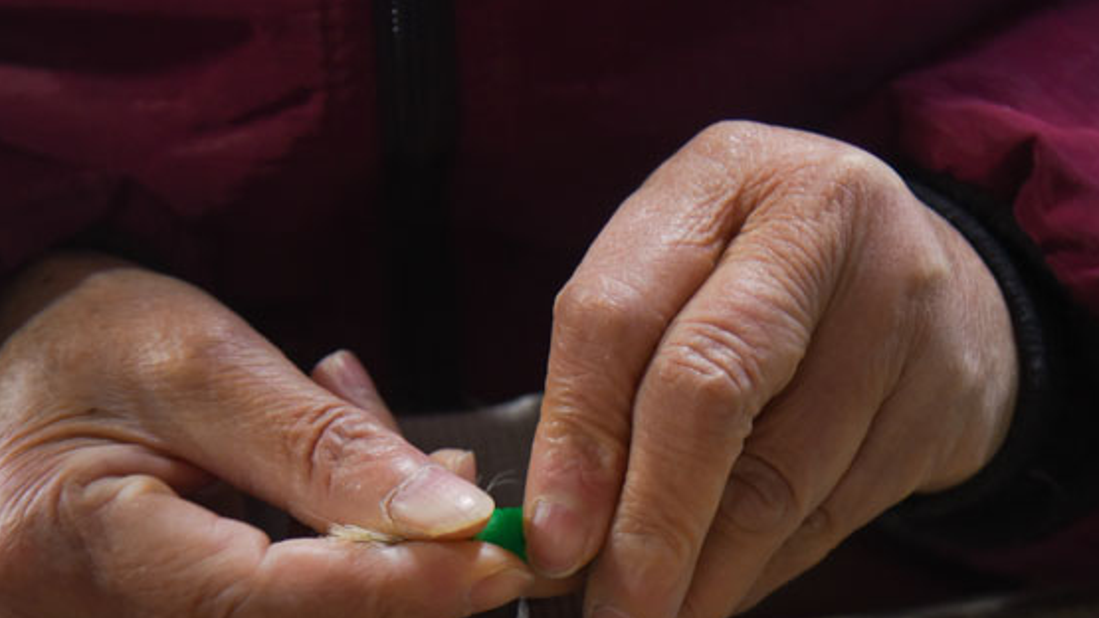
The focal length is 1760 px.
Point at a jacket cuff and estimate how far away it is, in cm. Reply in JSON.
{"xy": [1046, 409], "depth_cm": 42.3}
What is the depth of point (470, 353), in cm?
49.3
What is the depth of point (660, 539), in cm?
34.5
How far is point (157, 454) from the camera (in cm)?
36.5
